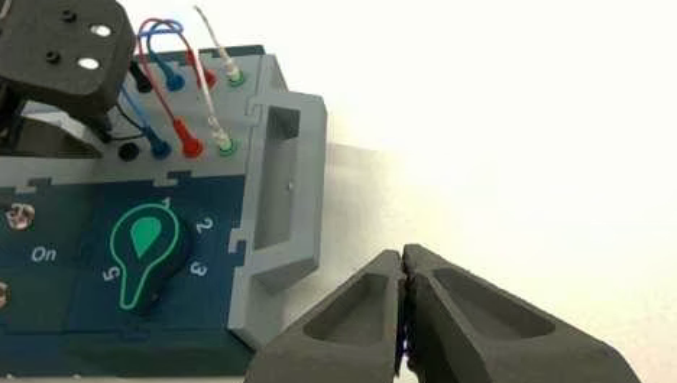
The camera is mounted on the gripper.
Input: Estimate how far from the lens pixel (x=402, y=198) is.
Output: It's about 0.468 m away.
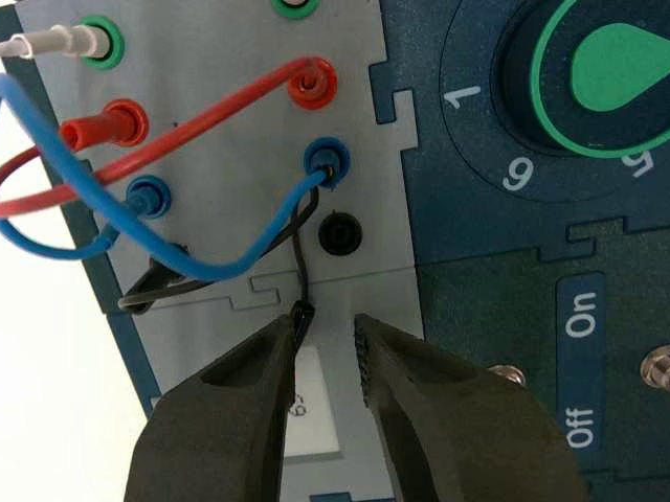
Input: Estimate how far from the lens pixel (x=165, y=454) is.
Output: It's about 0.068 m away.
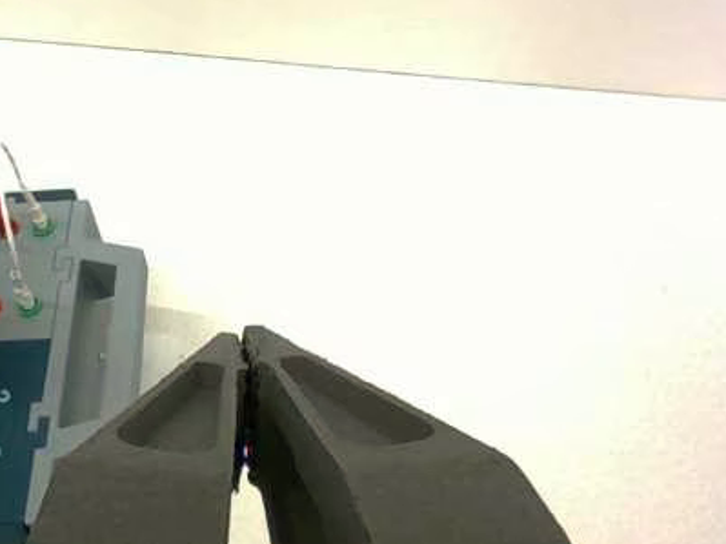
Input: Estimate how far from the lens pixel (x=453, y=130) is.
Output: It's about 0.628 m away.
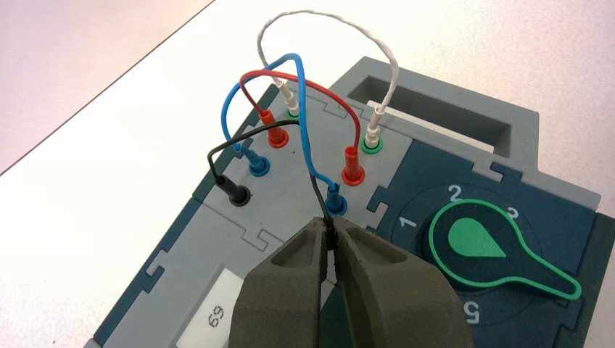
Input: Estimate how far from the lens pixel (x=84, y=276) is.
Output: It's about 0.292 m away.
